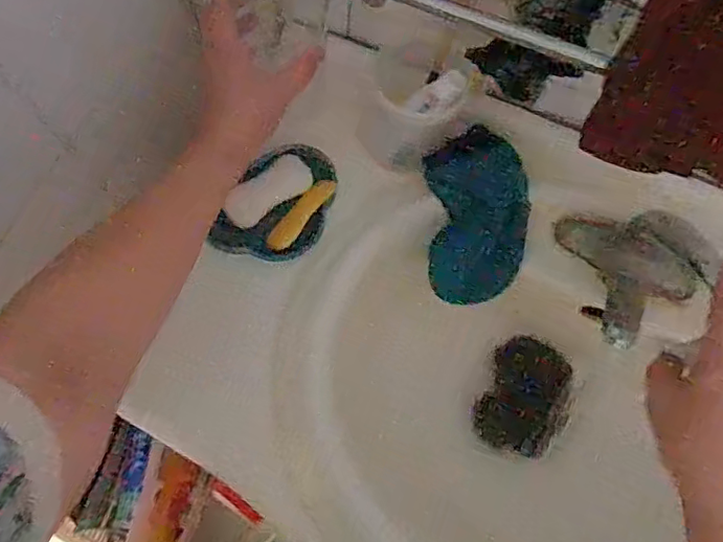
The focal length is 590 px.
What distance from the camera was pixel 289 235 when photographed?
1.718ft

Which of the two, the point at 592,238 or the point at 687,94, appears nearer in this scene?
the point at 687,94

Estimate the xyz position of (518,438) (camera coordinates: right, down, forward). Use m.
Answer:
(0.148, 0.159, 0.602)

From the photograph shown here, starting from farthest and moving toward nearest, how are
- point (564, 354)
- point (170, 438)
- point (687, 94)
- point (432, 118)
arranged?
1. point (564, 354)
2. point (432, 118)
3. point (170, 438)
4. point (687, 94)

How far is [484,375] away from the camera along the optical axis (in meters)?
0.62

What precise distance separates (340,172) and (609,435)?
34.2 centimetres

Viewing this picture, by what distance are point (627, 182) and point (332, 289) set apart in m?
0.32

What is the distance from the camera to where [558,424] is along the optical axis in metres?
0.59

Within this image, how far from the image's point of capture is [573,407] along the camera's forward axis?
23.33 inches

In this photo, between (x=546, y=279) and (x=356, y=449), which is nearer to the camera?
(x=356, y=449)

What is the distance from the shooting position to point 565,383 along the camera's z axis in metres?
0.60

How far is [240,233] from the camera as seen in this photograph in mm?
523

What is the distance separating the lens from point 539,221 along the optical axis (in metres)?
0.62

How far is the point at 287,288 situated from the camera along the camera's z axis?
0.54 meters

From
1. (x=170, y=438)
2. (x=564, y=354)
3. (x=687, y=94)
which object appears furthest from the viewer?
(x=564, y=354)

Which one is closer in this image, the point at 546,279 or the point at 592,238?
the point at 592,238

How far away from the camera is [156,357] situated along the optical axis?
18.34 inches

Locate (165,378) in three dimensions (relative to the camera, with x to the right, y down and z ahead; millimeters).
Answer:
(-159, 86, 470)

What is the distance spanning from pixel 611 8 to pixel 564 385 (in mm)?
356

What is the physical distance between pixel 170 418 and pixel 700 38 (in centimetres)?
44.9

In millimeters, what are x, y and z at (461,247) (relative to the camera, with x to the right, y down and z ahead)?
(91, -23, 556)

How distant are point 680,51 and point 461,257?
0.25 m

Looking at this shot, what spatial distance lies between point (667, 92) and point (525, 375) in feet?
1.05
